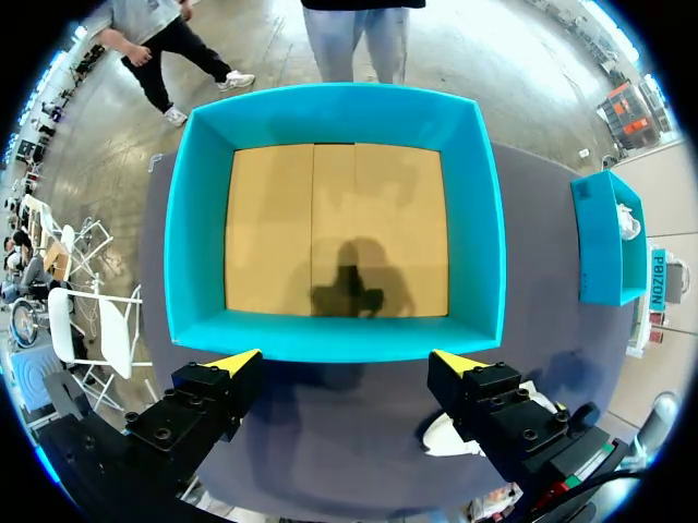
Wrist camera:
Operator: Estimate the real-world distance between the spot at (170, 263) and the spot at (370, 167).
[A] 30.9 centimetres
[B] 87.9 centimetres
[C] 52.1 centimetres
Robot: A
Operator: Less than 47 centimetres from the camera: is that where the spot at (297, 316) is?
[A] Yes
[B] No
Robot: A
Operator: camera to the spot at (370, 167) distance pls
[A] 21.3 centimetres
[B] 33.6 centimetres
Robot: B
